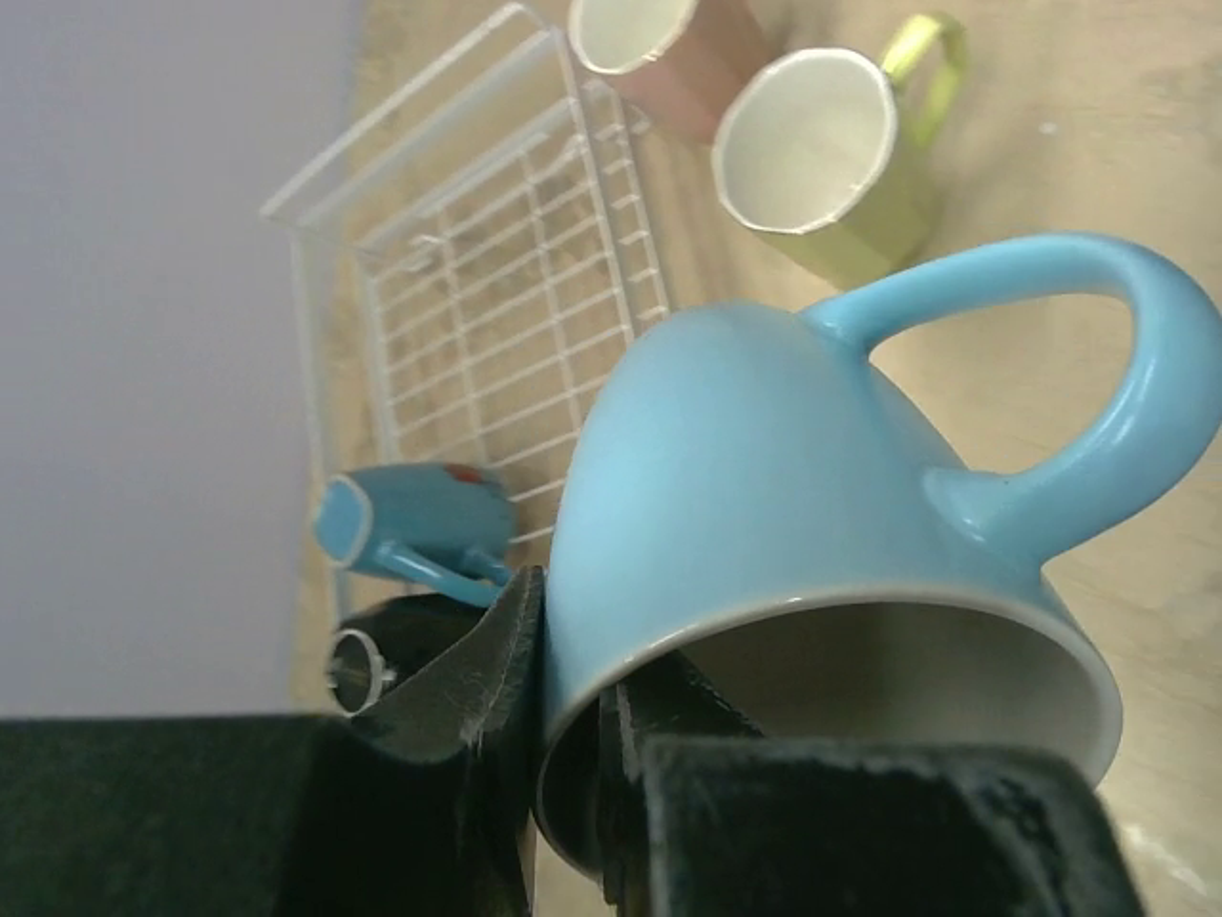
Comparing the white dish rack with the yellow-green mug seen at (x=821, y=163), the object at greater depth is the white dish rack.
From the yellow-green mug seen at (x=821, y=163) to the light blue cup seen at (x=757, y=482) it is 0.326 m.
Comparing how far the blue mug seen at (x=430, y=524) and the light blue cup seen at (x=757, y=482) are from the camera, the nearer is the light blue cup.
